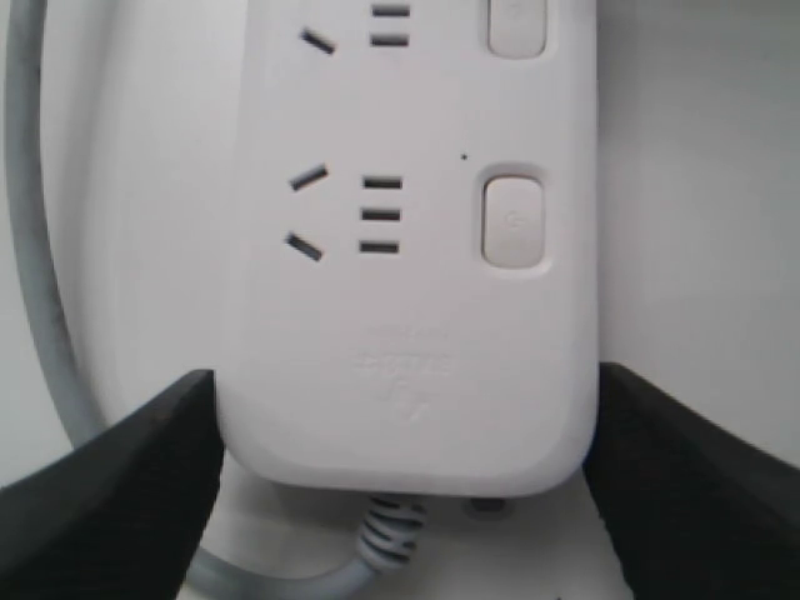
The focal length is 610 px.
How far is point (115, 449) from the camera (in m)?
0.086
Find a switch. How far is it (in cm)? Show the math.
Pixel: (513, 199)
Edges: (512, 268), (515, 178)
Apparent span = √((515 − 512)² + (268 − 178)²) = 90 px
Physical span ≈ 1.7 cm
Depth = focal length × physical span / apparent span = 610 × 1.7 / 90 = 11.5 cm
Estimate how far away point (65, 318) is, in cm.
14.2
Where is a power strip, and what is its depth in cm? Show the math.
Pixel: (409, 344)
Edges: (231, 248), (594, 248)
Apparent span = 594 − 231 = 363 px
Physical span ≈ 6.7 cm
Depth = focal length × physical span / apparent span = 610 × 6.7 / 363 = 11.3 cm
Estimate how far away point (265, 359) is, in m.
0.110
